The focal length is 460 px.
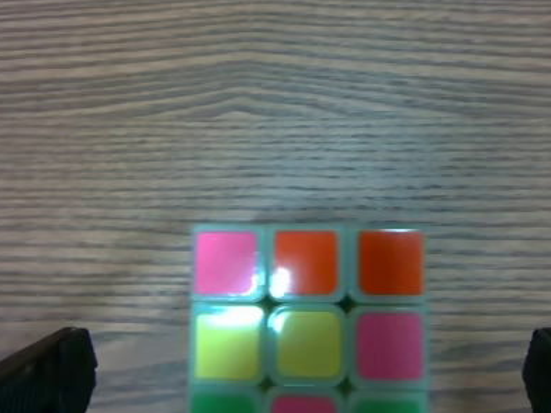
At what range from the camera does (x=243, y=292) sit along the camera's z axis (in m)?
0.11

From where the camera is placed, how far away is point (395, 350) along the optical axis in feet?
0.34

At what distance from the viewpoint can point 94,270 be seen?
0.17 m

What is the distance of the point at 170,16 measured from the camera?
7.04 inches

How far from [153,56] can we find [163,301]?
0.09 m

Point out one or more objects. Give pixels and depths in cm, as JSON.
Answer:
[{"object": "puzzle cube", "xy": [309, 330], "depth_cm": 10.5}]

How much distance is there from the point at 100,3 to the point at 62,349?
14.7cm

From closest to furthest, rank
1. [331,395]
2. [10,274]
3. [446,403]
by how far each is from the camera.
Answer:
[331,395]
[446,403]
[10,274]

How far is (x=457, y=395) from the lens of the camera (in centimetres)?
15.3

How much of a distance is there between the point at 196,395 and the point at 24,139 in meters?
0.13

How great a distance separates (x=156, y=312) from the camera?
0.17 metres

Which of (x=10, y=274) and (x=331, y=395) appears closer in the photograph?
(x=331, y=395)

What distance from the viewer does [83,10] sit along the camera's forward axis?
184mm

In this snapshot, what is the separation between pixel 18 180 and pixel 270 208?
0.10m

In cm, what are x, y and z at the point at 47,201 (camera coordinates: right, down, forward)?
(-8.6, -0.2, 17.7)

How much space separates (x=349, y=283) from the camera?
0.10 m

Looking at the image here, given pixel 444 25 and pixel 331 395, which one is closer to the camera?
pixel 331 395

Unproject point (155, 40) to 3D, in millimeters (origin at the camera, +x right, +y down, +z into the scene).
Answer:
(-47, -65, 178)
